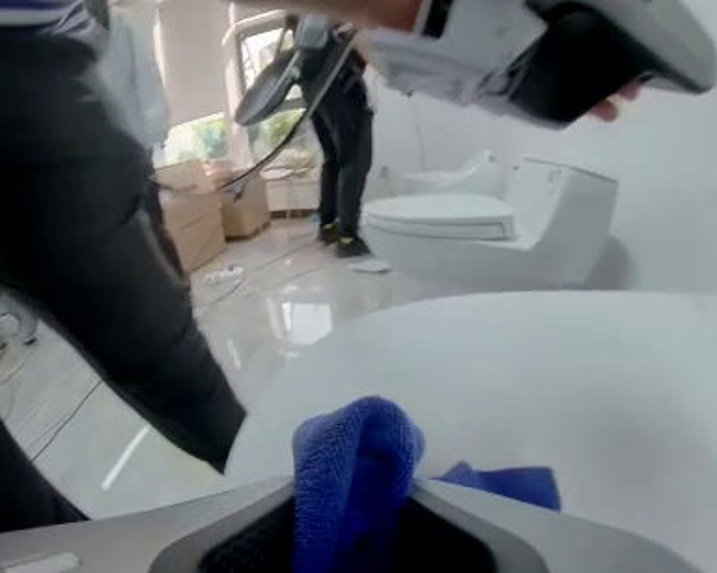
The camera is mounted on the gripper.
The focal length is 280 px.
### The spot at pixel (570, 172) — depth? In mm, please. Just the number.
632

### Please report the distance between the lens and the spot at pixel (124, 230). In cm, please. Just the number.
24.0

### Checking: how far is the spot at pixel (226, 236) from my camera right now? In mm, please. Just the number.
2389

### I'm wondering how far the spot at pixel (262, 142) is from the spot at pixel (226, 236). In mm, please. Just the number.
1523

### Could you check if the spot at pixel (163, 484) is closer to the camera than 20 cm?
no

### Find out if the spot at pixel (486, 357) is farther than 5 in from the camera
yes

